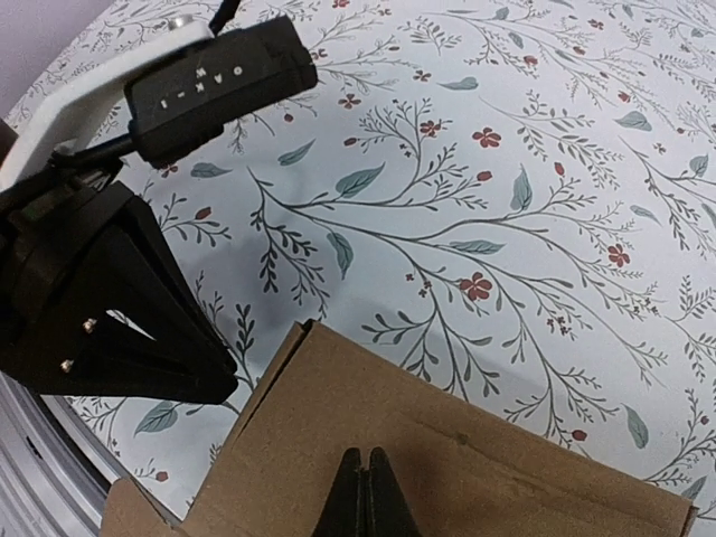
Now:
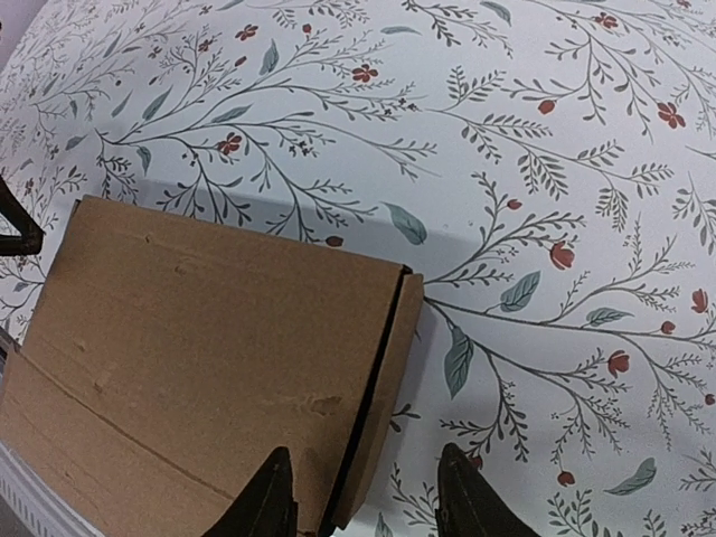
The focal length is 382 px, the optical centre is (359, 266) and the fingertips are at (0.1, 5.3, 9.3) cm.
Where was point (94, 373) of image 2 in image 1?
out of view
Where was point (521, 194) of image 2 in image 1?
[710, 412]
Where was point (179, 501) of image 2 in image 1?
out of view
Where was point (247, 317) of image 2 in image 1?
out of view
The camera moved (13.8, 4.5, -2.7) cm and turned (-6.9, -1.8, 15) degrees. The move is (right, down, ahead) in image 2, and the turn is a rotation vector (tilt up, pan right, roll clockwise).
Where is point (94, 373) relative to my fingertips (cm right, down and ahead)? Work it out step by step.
In image 1: out of view, so can't triangulate
Depth by eye ≈ 12.8 cm
Right of the camera ≈ -11.0 cm
Down from the camera ≈ 4.4 cm
Offset = (right, down, depth) - fingertips = (-11.0, 4.4, 12.8) - (0.1, 5.3, 9.3) = (-11.1, -0.9, 3.5) cm
Between the fingers? no
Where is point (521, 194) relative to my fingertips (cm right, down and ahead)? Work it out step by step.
In image 1: (710, 412)
Lens distortion: too large to triangulate
Depth by eye ≈ 16.6 cm
Right of the camera ≈ 7.6 cm
Down from the camera ≈ -3.4 cm
Offset = (right, down, depth) - fingertips = (7.6, -3.4, 16.6) - (0.1, 5.3, 9.3) = (7.5, -8.7, 7.3) cm
Between the fingers? no
